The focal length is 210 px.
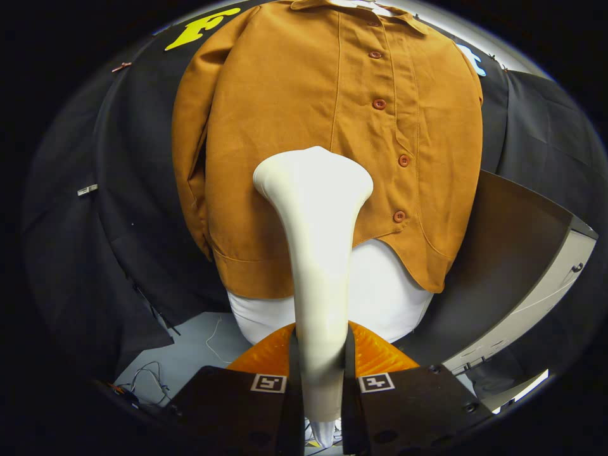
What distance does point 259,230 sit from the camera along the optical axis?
0.762 ft

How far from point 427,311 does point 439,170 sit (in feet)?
0.96

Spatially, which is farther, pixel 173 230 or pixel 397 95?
pixel 173 230

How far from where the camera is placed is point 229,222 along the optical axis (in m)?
0.23

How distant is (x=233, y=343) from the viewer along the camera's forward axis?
1.05 meters

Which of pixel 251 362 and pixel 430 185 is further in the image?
pixel 430 185

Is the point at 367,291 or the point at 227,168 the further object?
the point at 367,291

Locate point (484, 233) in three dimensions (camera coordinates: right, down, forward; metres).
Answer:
(0.239, 0.005, 0.199)

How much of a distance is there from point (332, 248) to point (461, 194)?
0.23 metres

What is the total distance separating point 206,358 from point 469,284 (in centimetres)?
143.0

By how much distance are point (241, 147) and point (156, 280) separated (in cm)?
96.8

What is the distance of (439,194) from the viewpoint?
22.0cm

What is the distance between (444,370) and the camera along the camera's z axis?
52mm

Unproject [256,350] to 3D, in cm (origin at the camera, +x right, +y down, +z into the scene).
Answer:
(-2.8, 7.8, 9.5)

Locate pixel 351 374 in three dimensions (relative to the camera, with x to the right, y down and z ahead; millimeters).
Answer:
(20, 76, 70)

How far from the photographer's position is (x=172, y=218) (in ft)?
2.04

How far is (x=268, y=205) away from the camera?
22.2 cm

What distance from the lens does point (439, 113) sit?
0.18 metres

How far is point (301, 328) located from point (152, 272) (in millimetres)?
974

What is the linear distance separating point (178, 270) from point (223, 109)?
0.83 metres

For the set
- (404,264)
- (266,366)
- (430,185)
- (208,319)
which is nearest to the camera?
(266,366)

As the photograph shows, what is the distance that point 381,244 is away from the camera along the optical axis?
0.806 ft

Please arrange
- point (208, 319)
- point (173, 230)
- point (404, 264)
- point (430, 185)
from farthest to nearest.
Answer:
1. point (208, 319)
2. point (173, 230)
3. point (404, 264)
4. point (430, 185)
